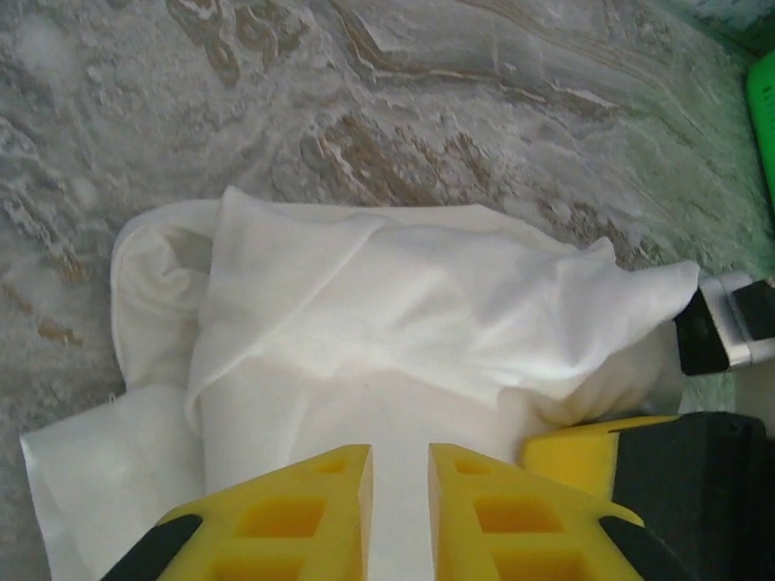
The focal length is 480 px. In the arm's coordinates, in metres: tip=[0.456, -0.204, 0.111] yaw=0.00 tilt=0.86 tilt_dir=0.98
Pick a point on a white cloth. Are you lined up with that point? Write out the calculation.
White cloth: pixel (316, 329)
Spot straight below the gripper: (288, 445)
Error right in the picture: about 0.006 m
Error up in the picture: about 0.035 m
Picture right, in the arm's axes = (cos(yaw), sin(yaw)) = (cos(0.00), sin(0.00)) = (1.000, 0.000)
Picture up, in the arm's axes = (-sin(yaw), cos(yaw)) = (0.000, 1.000)
Move = error right * picture right + error up * picture up = 0.006 * (1.000, 0.000) + 0.035 * (0.000, 1.000) = (0.006, 0.035) m
Goal = tip + move = (0.456, -0.204) + (0.006, 0.035) = (0.462, -0.169) m
Length of the move = sqrt(0.006^2 + 0.035^2) = 0.036 m
Lined up (within 0.02 m)? 0.036 >= 0.02, so no
